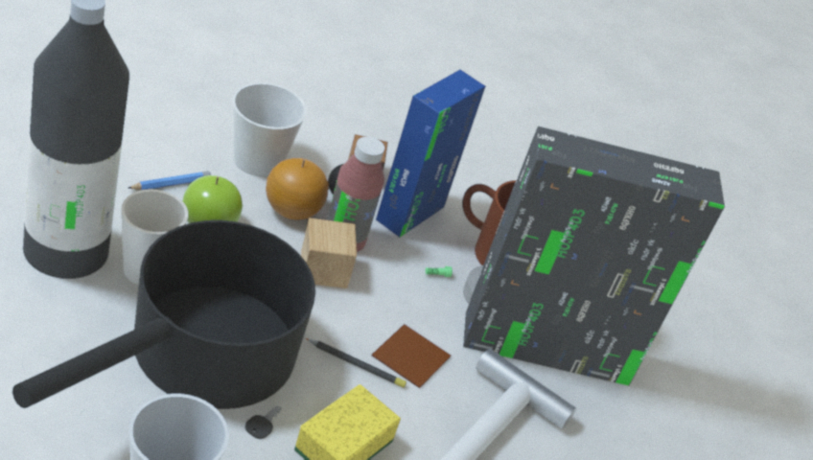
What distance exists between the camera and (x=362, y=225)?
1428 mm

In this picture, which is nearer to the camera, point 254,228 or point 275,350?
point 275,350

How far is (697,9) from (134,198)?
111.5 centimetres

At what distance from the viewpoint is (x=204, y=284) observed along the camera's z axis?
1.35 metres

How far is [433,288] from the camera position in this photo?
144.3cm

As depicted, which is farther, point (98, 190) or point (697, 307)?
point (697, 307)

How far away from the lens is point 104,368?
3.682ft

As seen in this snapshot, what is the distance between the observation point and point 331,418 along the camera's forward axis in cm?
122.1

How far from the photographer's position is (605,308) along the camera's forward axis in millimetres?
1330

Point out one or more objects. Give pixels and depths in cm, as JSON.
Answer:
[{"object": "bottle", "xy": [75, 146], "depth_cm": 120.7}, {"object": "pencil", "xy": [169, 181], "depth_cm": 145.7}]

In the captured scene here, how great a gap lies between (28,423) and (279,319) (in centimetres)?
28.3

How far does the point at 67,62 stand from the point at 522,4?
948 millimetres

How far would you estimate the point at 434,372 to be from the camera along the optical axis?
1.35m

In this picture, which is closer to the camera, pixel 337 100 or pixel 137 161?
pixel 137 161

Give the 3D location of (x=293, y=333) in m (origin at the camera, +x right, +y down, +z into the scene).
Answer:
(-0.107, 0.099, 1.219)

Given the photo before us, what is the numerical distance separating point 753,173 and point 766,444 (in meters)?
0.49

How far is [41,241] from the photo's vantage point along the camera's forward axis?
4.242 ft

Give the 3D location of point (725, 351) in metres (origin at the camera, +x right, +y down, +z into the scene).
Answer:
(0.367, 0.140, 1.482)
